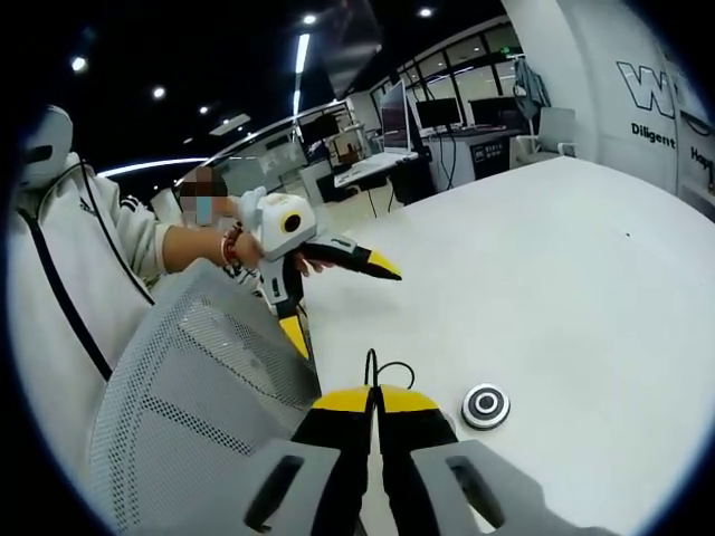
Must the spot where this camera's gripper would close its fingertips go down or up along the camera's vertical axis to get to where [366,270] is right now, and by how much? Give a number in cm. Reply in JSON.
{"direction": "up", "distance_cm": 6.6}

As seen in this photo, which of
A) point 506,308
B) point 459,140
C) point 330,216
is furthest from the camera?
point 330,216

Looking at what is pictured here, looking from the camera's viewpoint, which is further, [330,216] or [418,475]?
[330,216]

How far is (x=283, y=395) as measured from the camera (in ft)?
0.737

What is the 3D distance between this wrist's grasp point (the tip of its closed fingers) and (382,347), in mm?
148

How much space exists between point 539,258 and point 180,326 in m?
0.469

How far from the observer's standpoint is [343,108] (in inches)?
162.14

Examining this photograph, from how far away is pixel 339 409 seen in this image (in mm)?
79

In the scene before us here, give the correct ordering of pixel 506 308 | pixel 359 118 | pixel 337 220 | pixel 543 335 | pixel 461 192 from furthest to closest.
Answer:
pixel 359 118 → pixel 337 220 → pixel 461 192 → pixel 506 308 → pixel 543 335

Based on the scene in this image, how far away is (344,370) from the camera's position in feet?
0.852

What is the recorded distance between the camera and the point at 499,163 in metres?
1.818

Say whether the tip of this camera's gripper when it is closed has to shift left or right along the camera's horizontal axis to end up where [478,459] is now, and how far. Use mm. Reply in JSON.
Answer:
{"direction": "right", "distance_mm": 26}

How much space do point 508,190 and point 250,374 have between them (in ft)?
2.204

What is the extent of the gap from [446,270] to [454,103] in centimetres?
279.3

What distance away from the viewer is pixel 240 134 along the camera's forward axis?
4015mm

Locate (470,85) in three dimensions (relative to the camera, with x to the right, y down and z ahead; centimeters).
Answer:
(162.3, -296.6, 256.3)

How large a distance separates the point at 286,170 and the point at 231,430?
5291 millimetres

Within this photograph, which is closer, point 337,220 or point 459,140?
point 459,140

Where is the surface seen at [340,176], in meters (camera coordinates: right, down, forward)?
(-0.090, -0.321, 0.732)

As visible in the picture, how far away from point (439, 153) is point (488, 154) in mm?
477

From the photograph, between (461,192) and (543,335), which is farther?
(461,192)

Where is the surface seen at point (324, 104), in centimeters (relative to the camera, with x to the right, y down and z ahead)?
(-93.7, -371.4, 415.0)

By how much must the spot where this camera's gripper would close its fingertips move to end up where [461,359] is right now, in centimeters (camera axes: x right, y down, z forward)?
(9.5, 2.7, 9.7)

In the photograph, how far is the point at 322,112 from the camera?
13.897 ft

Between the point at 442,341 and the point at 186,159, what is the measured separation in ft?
18.295

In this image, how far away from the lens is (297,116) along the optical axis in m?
4.170

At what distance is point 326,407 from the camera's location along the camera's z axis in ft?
0.263
